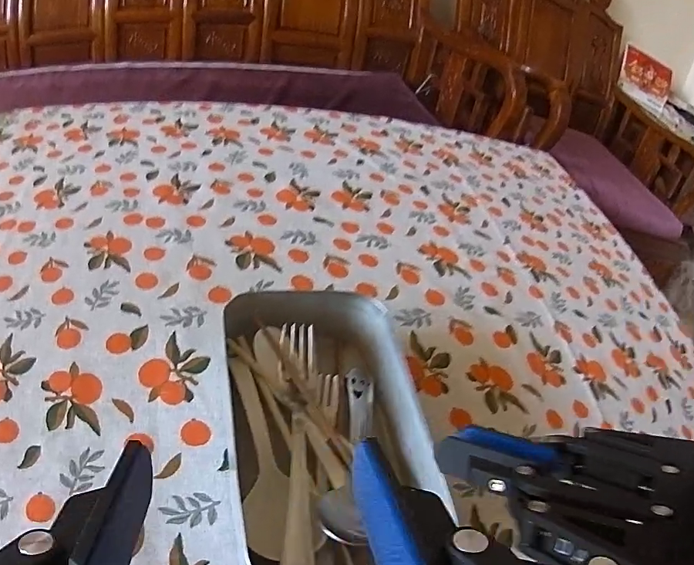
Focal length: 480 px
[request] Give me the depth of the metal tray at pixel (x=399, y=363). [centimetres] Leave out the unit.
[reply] 32.9
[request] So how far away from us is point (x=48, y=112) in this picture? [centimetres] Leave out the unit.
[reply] 60.3
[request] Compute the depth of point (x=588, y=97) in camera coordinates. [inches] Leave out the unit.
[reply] 59.2
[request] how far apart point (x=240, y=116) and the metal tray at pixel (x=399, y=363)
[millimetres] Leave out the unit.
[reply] 506
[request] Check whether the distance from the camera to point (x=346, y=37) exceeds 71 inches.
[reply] no
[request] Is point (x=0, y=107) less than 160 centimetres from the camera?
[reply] yes
